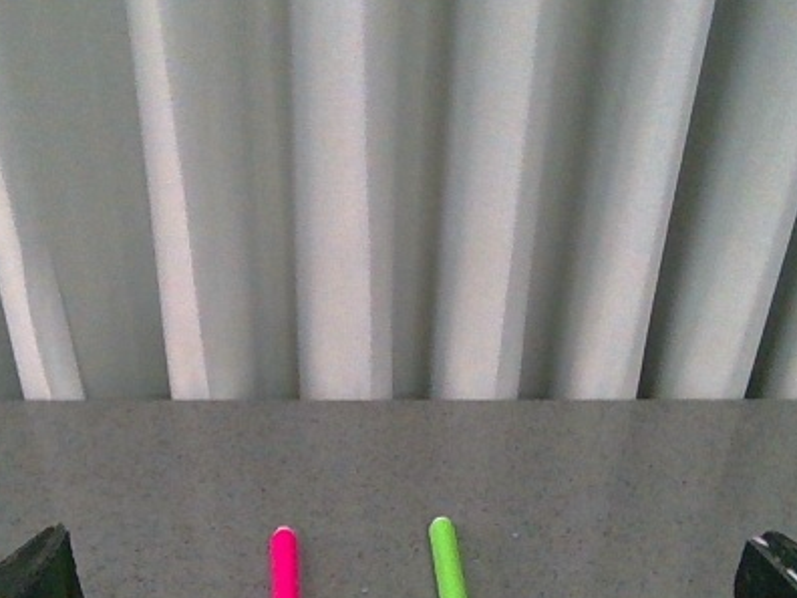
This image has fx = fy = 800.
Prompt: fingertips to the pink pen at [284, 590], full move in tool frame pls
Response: left by 3.4 cm / down by 26.3 cm / forward by 25.4 cm

